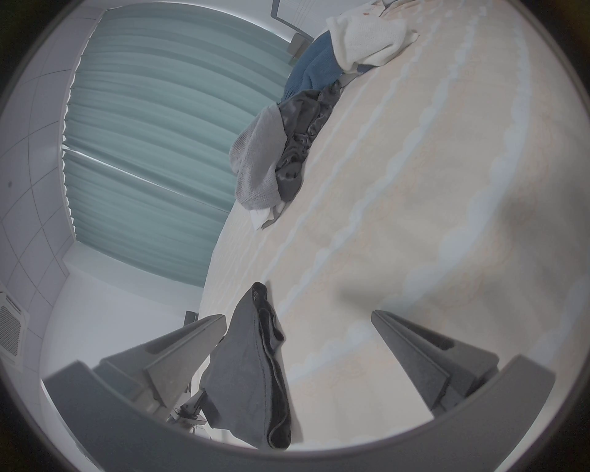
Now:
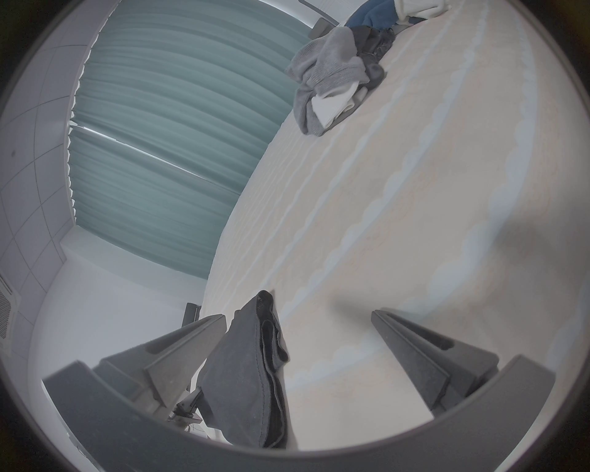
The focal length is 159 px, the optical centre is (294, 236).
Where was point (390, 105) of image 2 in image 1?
[283, 248]
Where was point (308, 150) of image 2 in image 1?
[253, 236]
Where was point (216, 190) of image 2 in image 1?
[207, 209]
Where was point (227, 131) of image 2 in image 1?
[212, 154]
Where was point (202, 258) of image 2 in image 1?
[197, 269]
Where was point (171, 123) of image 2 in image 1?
[159, 148]
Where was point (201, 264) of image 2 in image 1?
[197, 273]
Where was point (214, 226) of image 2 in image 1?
[207, 241]
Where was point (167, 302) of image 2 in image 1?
[167, 311]
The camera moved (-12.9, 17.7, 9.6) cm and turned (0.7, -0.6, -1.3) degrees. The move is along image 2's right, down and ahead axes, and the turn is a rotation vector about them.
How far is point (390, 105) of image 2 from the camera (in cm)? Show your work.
Same point in image 1: (283, 248)
Lens distortion: too large to triangulate
Estimated depth ≈ 13.9 cm
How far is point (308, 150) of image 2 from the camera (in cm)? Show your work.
Same point in image 1: (253, 236)
Lens distortion: too large to triangulate
Estimated depth ≈ 30.1 cm
